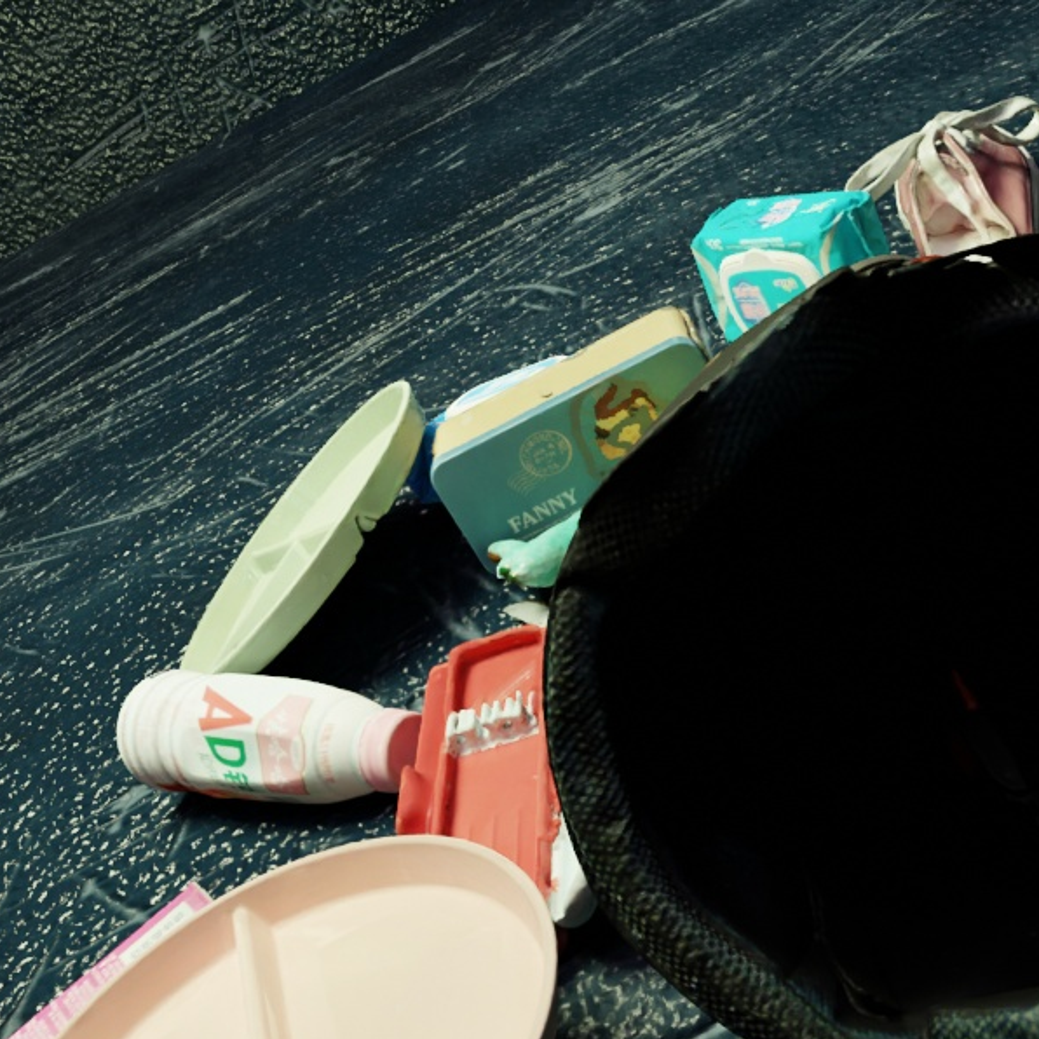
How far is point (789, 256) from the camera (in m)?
0.918
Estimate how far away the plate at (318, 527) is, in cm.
97.2
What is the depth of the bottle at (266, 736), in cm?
83.4
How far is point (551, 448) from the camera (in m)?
0.887
